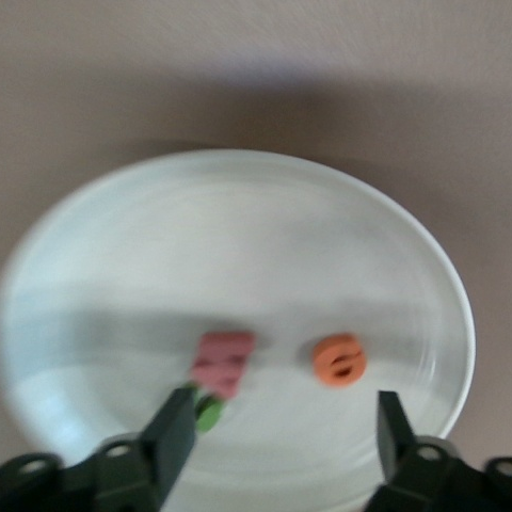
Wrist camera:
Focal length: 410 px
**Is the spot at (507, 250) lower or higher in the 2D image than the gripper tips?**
higher

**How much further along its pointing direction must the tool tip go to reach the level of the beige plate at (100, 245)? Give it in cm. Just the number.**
0.9

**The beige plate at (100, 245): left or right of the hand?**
left

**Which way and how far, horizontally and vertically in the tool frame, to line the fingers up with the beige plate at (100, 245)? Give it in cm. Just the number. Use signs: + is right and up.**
[-7.6, 6.4]

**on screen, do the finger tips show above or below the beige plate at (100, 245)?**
below

